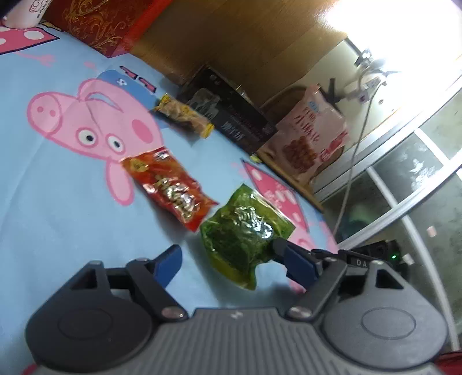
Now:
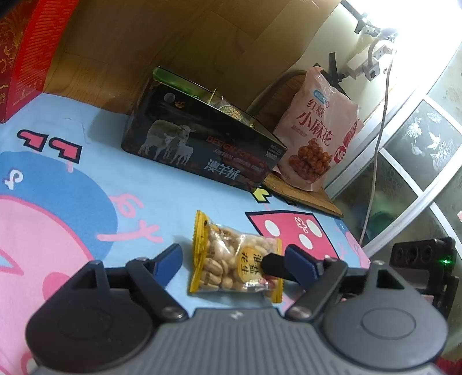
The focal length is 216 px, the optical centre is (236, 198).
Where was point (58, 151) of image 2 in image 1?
[143, 84]
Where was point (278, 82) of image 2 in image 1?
[285, 92]
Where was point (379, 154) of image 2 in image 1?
[366, 171]
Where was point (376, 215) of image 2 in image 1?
[355, 222]
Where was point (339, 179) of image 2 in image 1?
[327, 187]
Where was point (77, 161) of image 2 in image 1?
[154, 92]
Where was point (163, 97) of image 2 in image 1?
[209, 76]
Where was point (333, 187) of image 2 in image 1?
[321, 193]
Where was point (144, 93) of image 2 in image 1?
[199, 71]
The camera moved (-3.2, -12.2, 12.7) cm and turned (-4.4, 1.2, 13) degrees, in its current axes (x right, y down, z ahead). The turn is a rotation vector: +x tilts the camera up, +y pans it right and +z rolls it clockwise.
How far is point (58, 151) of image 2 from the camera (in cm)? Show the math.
In image 1: (143, 84)
Lens distortion: too large to triangulate
Depth by eye ~ 14.2 cm
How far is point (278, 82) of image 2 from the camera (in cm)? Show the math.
In image 1: (285, 92)
Lens distortion: too large to triangulate
Depth by eye ~ 37.8 cm
